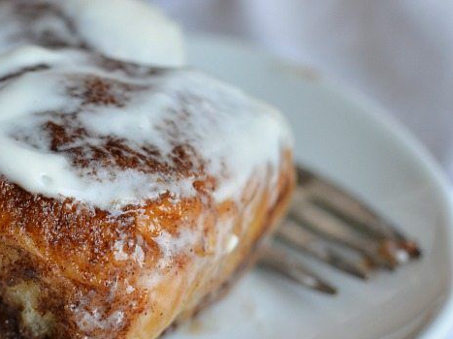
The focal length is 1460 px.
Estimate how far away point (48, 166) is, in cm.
27.4
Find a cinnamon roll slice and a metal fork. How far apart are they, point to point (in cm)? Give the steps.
Cinnamon roll slice: at (0, 34), depth ≈ 32.9 cm
Metal fork: at (334, 235), depth ≈ 32.8 cm
Offset in the image plane ≈ 8.8 cm
Depth offset = 32.9 − 32.8 = 0.1 cm
Distance = √(offset in the image plane² + depth offset²) = √(8.8² + 0.1²) = 8.8 cm
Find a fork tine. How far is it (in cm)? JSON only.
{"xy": [357, 215], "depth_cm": 33.1}
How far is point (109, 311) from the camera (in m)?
0.270
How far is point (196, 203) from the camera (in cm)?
28.1
